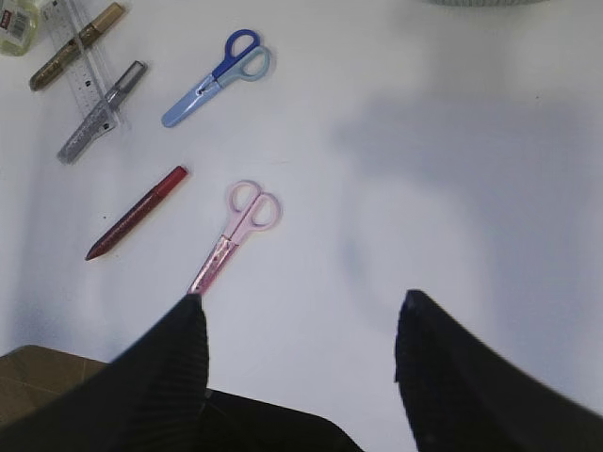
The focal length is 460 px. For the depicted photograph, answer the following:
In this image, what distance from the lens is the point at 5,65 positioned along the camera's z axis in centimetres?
51.4

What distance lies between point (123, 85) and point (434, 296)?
0.351m

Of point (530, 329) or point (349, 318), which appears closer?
point (530, 329)

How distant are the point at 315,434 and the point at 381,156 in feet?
0.797

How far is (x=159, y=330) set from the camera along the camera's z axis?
0.315 feet

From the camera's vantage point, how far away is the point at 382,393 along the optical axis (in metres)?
0.379

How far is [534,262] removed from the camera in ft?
1.163

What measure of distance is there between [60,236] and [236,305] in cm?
20.6

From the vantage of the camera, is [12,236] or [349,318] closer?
[349,318]

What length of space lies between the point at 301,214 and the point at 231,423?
0.197m

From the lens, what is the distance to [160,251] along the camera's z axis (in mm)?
445

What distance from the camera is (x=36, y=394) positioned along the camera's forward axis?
456mm

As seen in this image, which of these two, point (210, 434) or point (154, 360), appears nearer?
point (154, 360)

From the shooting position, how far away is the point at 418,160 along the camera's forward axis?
38.3cm

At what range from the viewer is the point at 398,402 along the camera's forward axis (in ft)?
1.232

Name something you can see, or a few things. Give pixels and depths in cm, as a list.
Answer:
- pink scissors (236, 236): 41.8 cm
- brown floor (38, 381): 45.8 cm

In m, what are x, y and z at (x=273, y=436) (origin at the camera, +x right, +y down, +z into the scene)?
(-0.026, 0.199, 0.406)

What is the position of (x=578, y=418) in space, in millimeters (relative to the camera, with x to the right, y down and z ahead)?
(39, 30, 67)
